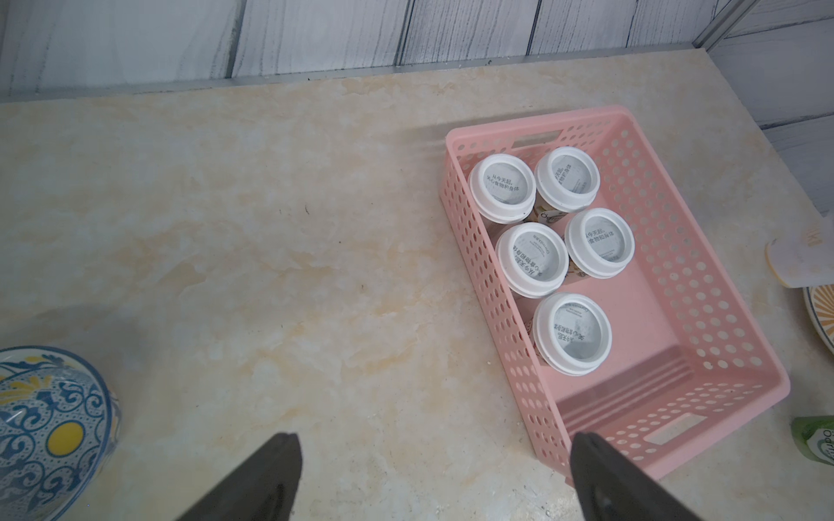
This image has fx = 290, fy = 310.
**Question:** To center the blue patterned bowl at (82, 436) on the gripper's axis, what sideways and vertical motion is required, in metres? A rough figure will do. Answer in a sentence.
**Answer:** The alignment correction needed for the blue patterned bowl at (82, 436) in the gripper's frame is 0.27 meters left and 0.12 meters down.

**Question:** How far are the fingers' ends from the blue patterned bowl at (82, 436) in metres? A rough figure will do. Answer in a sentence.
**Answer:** The Euclidean distance from the gripper fingertips to the blue patterned bowl at (82, 436) is 0.31 meters.

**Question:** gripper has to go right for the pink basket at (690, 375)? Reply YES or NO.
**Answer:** YES

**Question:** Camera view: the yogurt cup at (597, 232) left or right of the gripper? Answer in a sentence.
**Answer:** Relative to the gripper, the yogurt cup at (597, 232) is on the right.

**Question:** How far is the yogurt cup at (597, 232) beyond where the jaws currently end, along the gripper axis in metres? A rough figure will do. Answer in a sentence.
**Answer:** The approach-axis offset between the TCP and the yogurt cup at (597, 232) is 0.22 meters.

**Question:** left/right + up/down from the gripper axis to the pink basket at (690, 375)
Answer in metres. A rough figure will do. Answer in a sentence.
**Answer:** To center the pink basket at (690, 375) on the tool axis, the gripper moves 0.32 meters right and 0.17 meters down.

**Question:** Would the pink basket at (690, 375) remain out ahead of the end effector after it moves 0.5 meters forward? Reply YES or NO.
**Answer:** NO

